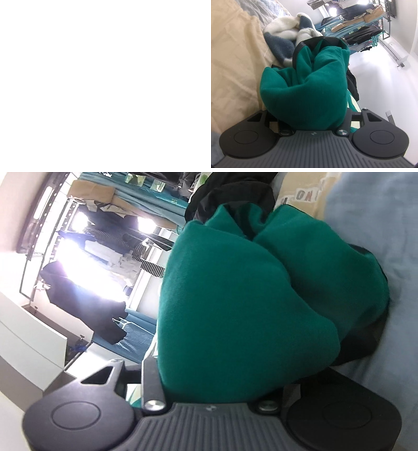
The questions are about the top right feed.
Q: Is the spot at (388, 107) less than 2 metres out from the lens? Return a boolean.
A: true
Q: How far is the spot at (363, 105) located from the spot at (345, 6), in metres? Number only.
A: 1.47
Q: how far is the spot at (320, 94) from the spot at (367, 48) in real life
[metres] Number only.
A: 1.79
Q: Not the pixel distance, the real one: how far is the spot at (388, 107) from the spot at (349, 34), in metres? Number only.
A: 1.38
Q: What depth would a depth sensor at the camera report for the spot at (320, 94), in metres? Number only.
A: 0.06
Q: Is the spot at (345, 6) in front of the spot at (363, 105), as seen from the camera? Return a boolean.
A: true
